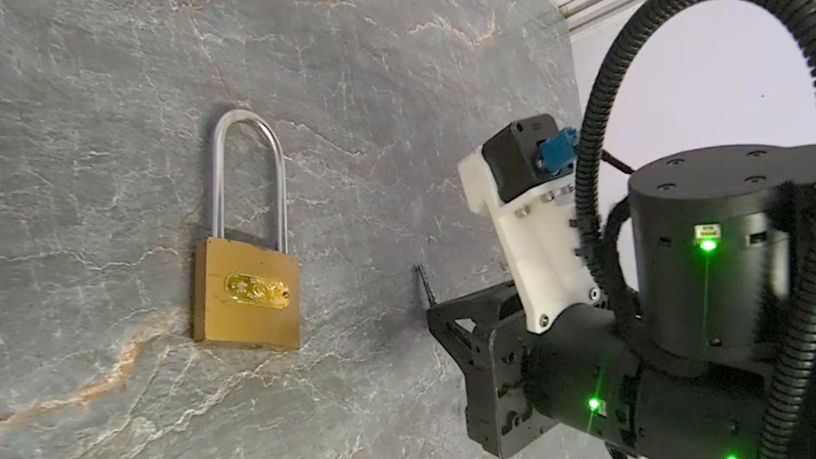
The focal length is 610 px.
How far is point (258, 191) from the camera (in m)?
0.325
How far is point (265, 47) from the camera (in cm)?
35.0
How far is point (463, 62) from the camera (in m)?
0.541
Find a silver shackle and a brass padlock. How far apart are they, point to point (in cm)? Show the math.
Silver shackle: pixel (240, 114), depth: about 31.7 cm
Brass padlock: pixel (246, 277), depth: about 28.8 cm
Gap in the image plane: about 7.9 cm
Depth gap = 31.7 - 28.8 = 2.9 cm
Total distance = sqrt(gap in the image plane^2 + depth gap^2) = sqrt(7.9^2 + 2.9^2) = 8.4 cm
